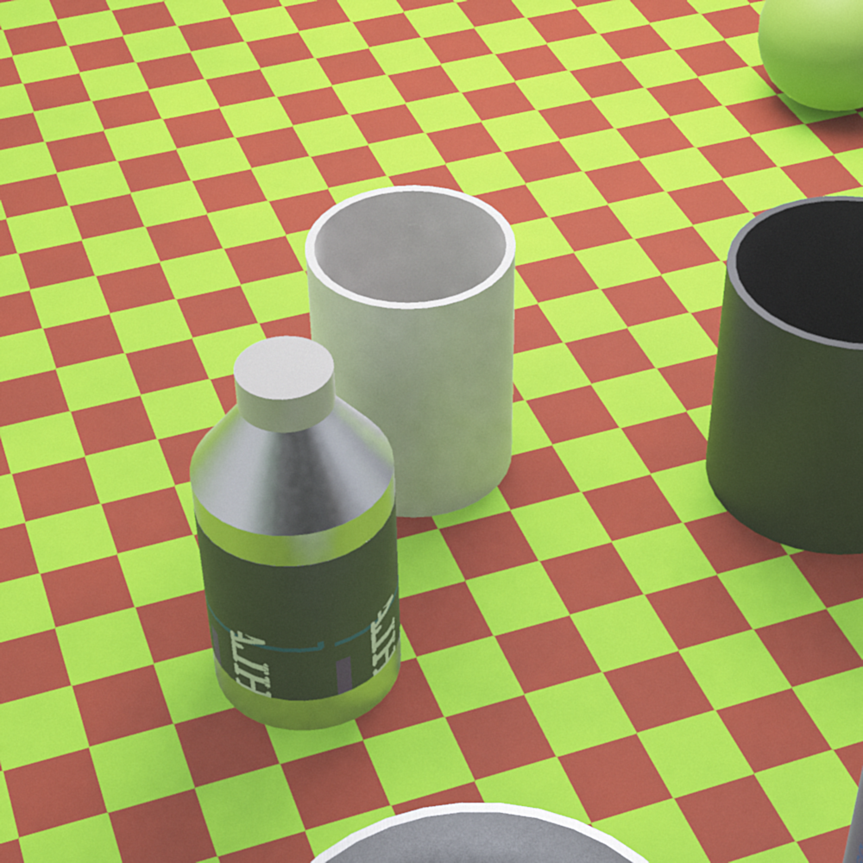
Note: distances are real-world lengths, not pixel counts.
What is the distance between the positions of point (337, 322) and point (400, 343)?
0.079 ft

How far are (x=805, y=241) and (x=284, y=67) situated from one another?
34.7 centimetres

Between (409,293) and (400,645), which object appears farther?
(409,293)

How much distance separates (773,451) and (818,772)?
0.385ft

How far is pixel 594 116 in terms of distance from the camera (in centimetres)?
92.1

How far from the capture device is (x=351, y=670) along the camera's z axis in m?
0.624

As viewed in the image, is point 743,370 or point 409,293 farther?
point 409,293

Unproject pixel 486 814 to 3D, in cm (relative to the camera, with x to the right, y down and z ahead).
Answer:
(1.6, 11.2, 56.1)

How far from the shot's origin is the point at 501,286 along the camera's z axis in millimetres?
665

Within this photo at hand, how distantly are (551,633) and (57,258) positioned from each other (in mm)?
306

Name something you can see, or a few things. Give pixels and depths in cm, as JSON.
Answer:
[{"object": "mug", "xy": [424, 349], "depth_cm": 66.1}]

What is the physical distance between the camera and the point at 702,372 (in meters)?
0.774

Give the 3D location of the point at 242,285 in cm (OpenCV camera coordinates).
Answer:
(-8.1, -6.3, 82.3)

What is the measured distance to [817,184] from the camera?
875 mm

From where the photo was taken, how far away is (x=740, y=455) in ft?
2.267

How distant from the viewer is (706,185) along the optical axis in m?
0.875

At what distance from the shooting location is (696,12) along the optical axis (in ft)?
3.268
